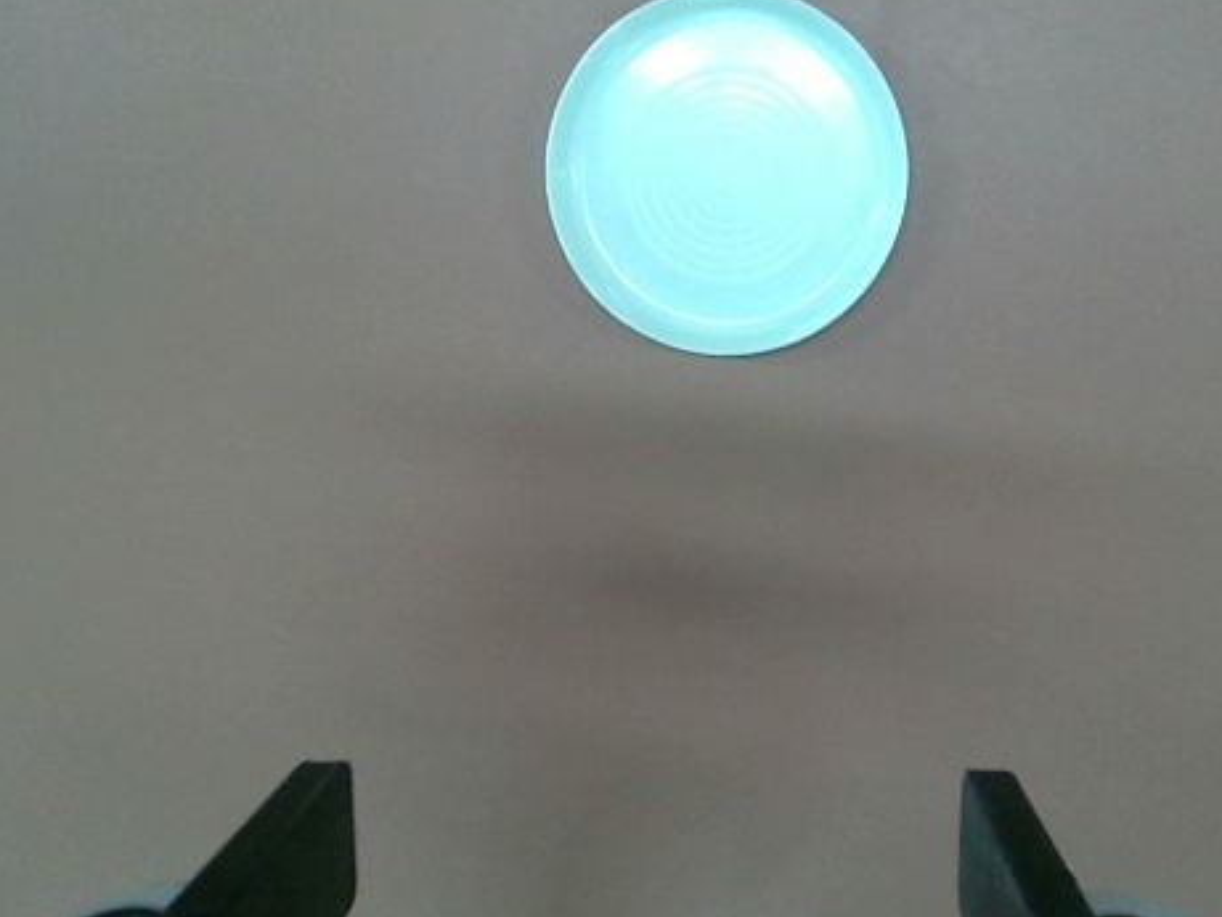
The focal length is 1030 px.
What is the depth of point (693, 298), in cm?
54.6
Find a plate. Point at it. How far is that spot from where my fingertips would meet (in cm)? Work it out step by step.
Where the fingertips would meet: at (659, 789), depth ~ 16.4 cm
Plate: at (724, 152), depth ~ 53.2 cm
Ahead = object depth - fingertip depth = 53.2 - 16.4 = 36.8 cm
Right of the fingertips ~ 1.1 cm
Down from the fingertips ~ -19.1 cm
Total distance = sqrt(ahead**2 + right**2 + down**2) = sqrt(36.8**2 + 1.1**2 + (-19.1)**2) = 41.5 cm
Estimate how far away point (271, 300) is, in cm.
56.2
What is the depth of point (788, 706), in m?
0.59
